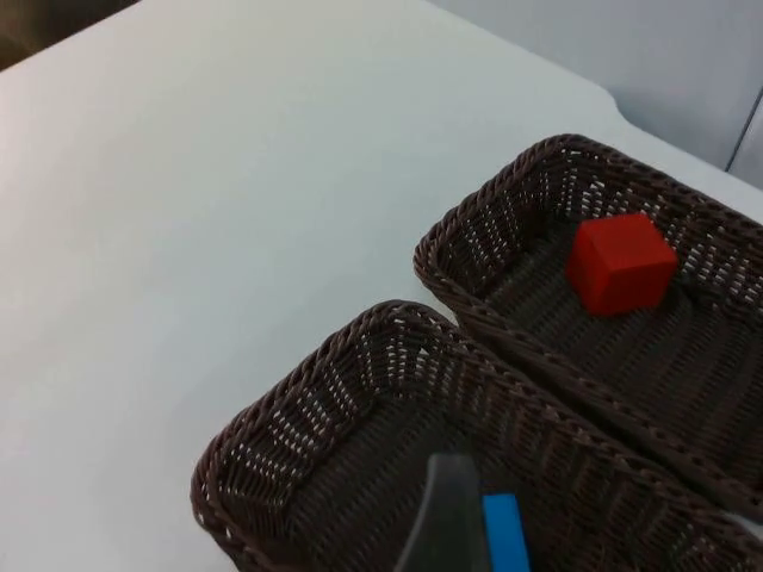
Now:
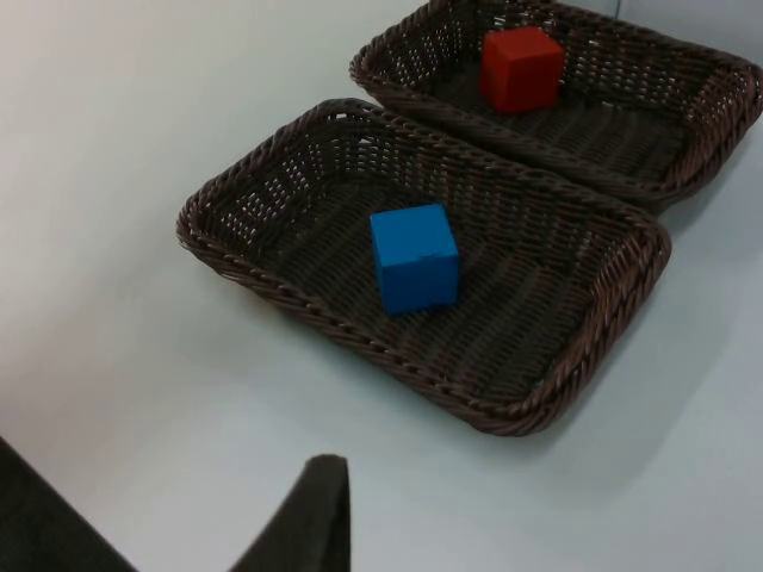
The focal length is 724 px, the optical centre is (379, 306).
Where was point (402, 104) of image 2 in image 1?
[474, 324]
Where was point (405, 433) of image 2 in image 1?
out of view
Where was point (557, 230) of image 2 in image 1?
[654, 535]
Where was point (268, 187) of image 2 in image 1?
[307, 413]
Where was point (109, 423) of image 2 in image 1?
out of view
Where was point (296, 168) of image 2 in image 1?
[341, 384]
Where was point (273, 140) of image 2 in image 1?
[317, 358]
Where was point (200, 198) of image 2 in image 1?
[224, 445]
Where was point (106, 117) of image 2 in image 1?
[132, 249]
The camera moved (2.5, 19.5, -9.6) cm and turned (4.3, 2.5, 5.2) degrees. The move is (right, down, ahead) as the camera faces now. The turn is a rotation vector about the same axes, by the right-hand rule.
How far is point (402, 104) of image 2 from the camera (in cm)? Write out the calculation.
Same point in image 1: (474, 324)
Lens distortion: small
With the camera's turn undone = (474, 324) rotated by (-4.3, -2.5, -5.2) degrees = (446, 371)
Shift in y = 371 - 104 = 267 px
Pixels from centre = 371 - 306 = 65 px
Depth = (focal length × move down - pixels from centre × move ahead) / shift = (724 × 19.5 - 65 × (-9.6)) / 267 = (14118 - (-624)) / 267 = 14742 / 267 = 55.2 cm
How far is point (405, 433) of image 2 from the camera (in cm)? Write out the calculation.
Same point in image 1: out of view, so can't triangulate
Estimated depth ≈ 44.4 cm
